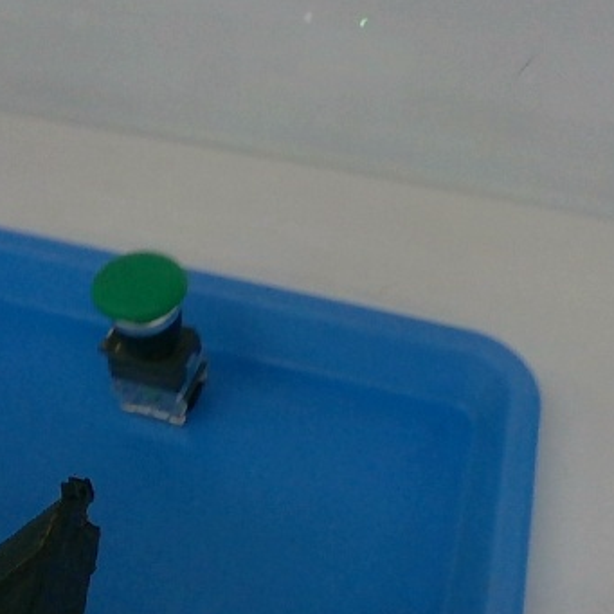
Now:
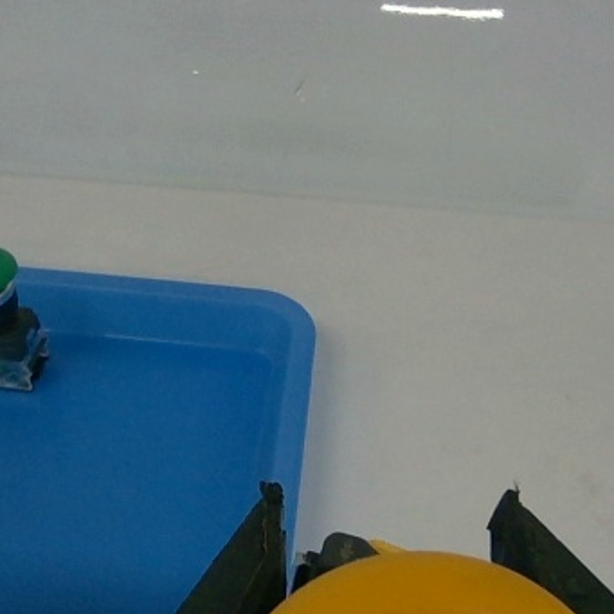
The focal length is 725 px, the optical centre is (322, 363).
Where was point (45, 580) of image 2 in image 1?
out of view
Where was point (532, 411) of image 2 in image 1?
out of view
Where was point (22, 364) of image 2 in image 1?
[178, 396]
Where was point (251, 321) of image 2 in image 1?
[452, 368]
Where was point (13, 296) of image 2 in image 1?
[178, 318]
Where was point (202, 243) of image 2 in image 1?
[386, 250]
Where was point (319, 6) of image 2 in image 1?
out of view
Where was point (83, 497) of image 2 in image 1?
[238, 578]
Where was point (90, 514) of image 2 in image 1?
[246, 603]
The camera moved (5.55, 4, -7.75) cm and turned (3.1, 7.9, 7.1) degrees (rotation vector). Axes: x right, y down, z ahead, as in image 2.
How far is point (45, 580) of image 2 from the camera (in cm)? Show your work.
Same point in image 1: out of view, so can't triangulate
Estimated depth ≈ 31.8 cm
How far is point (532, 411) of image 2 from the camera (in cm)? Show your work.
Same point in image 1: out of view, so can't triangulate
Estimated depth ≈ 41.4 cm
